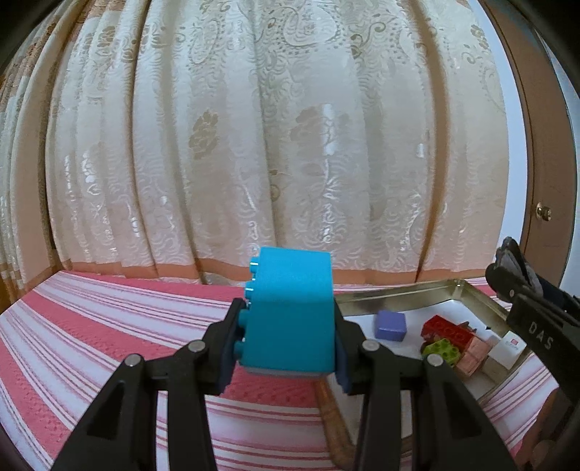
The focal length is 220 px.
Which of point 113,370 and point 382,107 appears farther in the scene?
point 382,107

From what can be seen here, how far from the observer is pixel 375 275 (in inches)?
15.44

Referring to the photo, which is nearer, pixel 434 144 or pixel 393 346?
pixel 393 346

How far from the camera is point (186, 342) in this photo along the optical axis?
246 mm

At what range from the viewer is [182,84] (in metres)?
0.299

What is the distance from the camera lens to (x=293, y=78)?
0.270 m

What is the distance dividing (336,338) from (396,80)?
0.395 m

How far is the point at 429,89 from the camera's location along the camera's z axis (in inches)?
10.23

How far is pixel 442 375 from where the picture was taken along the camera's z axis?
52mm

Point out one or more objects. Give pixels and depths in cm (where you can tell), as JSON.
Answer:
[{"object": "red brick", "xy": [450, 331], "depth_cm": 18.8}, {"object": "cyan building block", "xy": [290, 311], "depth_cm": 9.4}, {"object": "cream patterned curtain", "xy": [275, 144], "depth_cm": 32.3}, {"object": "metal tin", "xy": [399, 293], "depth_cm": 28.7}, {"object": "purple cube", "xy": [389, 324], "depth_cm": 24.5}, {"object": "white box", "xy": [509, 345]}]

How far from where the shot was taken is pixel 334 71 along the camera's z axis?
0.248 meters

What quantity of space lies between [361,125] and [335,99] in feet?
0.184

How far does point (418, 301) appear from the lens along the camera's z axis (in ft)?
0.965

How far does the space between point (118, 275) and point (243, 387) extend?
0.396 meters

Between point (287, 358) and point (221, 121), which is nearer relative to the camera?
point (287, 358)

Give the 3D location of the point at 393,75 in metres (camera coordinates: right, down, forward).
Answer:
(0.184, -0.288, 0.253)

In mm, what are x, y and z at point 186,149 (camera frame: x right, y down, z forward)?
(-177, -178, 346)

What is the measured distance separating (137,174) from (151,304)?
219 millimetres
